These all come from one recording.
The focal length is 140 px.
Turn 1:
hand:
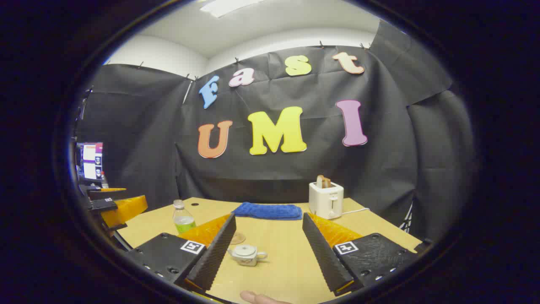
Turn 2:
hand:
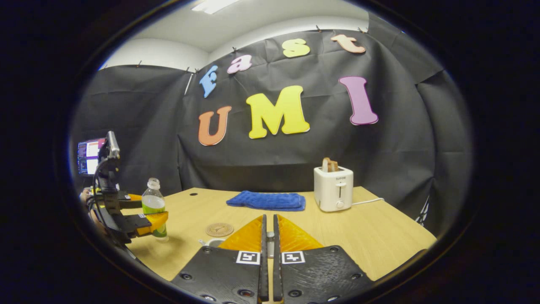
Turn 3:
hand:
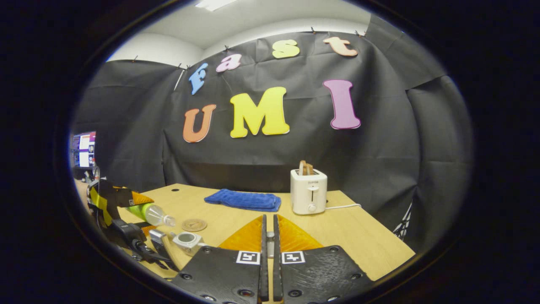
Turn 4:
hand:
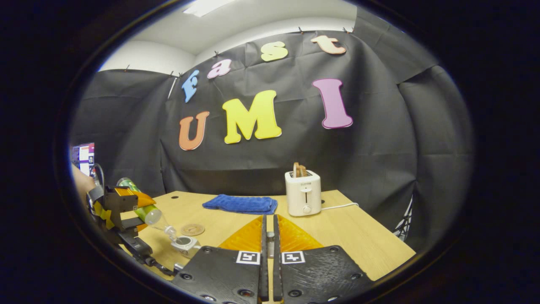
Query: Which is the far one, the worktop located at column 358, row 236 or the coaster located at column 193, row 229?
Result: The coaster.
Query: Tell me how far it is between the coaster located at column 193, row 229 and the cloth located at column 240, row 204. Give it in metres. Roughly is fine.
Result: 0.27 metres.
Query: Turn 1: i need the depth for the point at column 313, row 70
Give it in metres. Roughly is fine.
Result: 0.76 metres.
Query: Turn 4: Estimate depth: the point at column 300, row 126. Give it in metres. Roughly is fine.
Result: 0.63 metres.
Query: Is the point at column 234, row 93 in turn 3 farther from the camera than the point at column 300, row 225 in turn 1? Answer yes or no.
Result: Yes.
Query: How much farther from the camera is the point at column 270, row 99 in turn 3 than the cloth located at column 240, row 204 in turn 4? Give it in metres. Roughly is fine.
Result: 0.12 metres.
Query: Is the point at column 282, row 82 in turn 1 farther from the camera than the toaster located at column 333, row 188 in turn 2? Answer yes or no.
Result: Yes.
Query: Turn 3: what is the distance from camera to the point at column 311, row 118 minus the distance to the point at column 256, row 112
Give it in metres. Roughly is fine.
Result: -0.10 metres.
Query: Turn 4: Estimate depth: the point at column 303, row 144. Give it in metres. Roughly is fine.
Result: 0.64 metres.
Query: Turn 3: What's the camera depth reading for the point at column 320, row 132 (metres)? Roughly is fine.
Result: 0.61 metres.
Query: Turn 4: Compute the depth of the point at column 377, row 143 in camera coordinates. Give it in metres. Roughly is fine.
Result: 0.51 metres.
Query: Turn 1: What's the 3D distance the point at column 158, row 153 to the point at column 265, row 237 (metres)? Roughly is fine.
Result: 1.08 metres.
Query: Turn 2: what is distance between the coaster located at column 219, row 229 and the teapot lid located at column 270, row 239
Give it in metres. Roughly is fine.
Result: 0.35 metres.
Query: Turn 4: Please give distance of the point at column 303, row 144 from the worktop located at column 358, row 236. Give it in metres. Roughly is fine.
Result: 0.51 metres.
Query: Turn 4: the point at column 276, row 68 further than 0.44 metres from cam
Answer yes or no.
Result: Yes.
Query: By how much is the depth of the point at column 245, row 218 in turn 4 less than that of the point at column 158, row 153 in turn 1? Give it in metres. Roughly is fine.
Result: 0.38 metres.
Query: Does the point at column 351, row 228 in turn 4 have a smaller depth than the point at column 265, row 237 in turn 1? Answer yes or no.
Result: Yes.
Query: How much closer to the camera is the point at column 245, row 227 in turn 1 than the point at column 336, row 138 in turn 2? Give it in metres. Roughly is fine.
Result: 0.10 metres.
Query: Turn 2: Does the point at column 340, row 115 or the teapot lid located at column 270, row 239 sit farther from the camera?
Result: The point at column 340, row 115.
